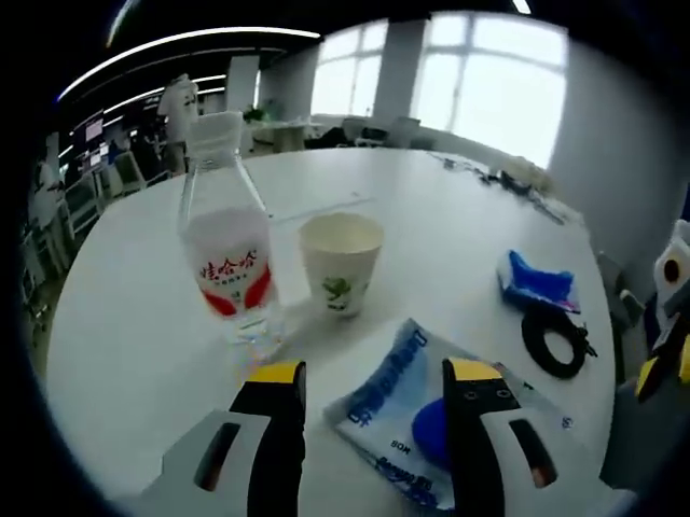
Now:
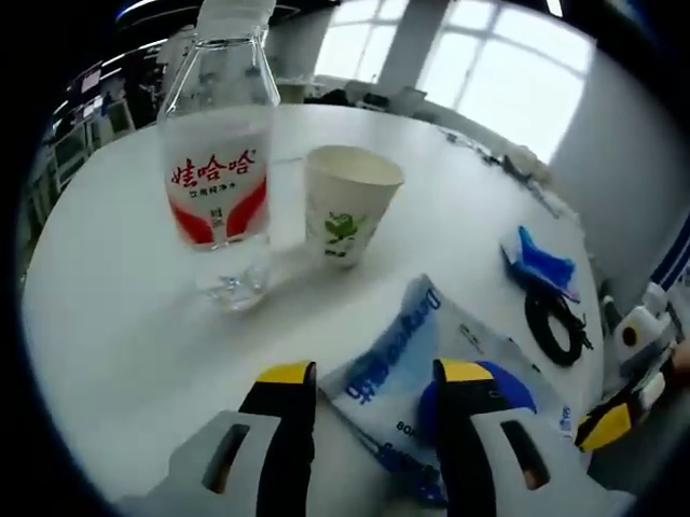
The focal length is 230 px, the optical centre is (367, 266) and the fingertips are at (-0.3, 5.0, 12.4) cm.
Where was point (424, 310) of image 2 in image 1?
[412, 348]
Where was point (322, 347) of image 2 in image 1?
[329, 386]
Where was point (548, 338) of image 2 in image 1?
[544, 355]
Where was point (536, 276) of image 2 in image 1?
[530, 297]
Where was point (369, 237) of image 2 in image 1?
[364, 290]
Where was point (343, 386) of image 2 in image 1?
[345, 413]
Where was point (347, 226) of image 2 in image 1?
[342, 286]
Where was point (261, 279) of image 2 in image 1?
[278, 330]
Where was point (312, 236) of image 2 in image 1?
[315, 294]
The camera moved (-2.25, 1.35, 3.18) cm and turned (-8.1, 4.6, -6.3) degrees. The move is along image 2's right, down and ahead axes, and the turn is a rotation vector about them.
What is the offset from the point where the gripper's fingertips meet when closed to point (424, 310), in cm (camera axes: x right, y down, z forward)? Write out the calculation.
In image 1: (412, 348)
Lens distortion: small
Without the rotation = (412, 348) rotated by (8.1, -4.6, 6.3) degrees = (385, 315)
Parallax in x = 385 - 424 = -39 px
Pixels from centre = 385 - 367 = 18 px
Depth = (focal length * move right - pixels from centre * move ahead) / parallax = (230 * (-2.25) - 18 * 3.18) / (-39) = (-517.5 - 57.24) / (-39) = -574.74 / (-39) = 14.7 cm
Right of the camera: about 3.8 cm
Down from the camera: about 2.9 cm
From the fingertips = (right, down, depth) - fingertips = (3.8, 2.9, 14.7) - (-0.3, 5.0, 12.4) = (4.1, -2.1, 2.3) cm
Is that point where the fingertips would close? no
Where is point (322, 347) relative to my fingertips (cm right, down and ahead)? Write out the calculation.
In image 1: (329, 386)
Lens distortion: too large to triangulate
Depth by eye: about 13.7 cm
Right of the camera: about -2.8 cm
Down from the camera: about 5.1 cm
From the fingertips = (right, down, depth) - fingertips = (-2.8, 5.1, 13.7) - (-0.3, 5.0, 12.4) = (-2.5, 0.1, 1.3) cm
Is that point where the fingertips would close? maybe
